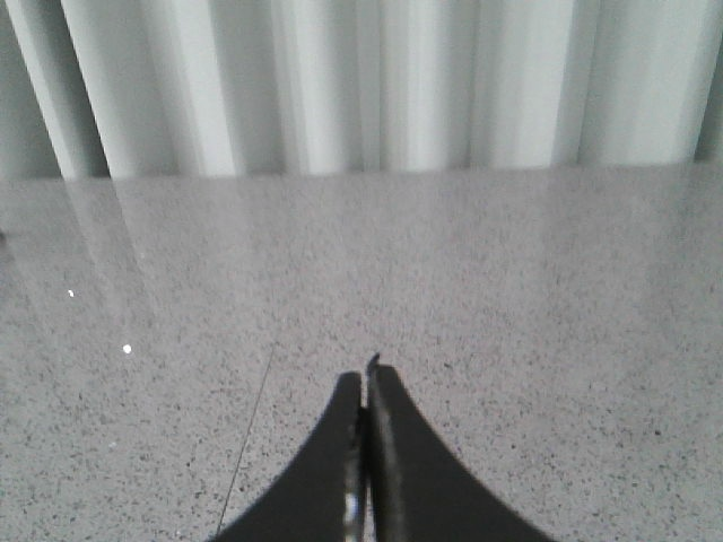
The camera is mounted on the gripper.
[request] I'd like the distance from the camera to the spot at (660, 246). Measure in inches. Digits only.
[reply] 19.7
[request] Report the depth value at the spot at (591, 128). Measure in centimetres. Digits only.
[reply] 69.1
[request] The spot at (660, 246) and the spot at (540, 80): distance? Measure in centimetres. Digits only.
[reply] 24.2
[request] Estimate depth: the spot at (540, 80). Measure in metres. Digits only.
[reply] 0.636
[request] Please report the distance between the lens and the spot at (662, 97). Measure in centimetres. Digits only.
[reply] 64.3
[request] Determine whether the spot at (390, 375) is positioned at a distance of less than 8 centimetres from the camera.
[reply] No.
